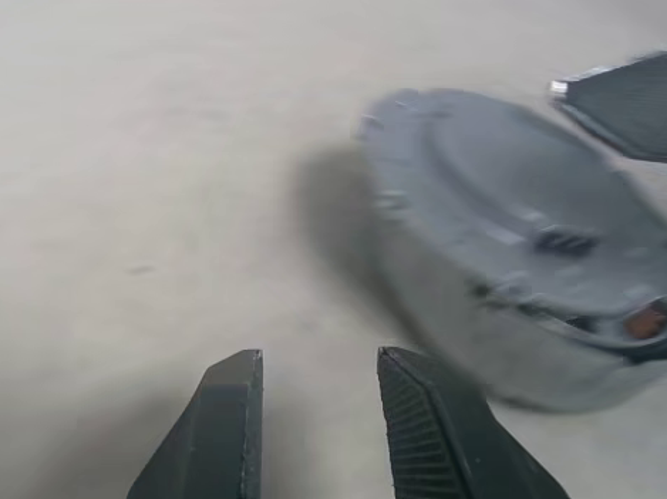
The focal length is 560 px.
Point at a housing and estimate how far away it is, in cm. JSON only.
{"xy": [516, 343], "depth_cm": 12.4}
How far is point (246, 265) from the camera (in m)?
0.15
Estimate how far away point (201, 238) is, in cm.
15.5
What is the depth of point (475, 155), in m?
0.15
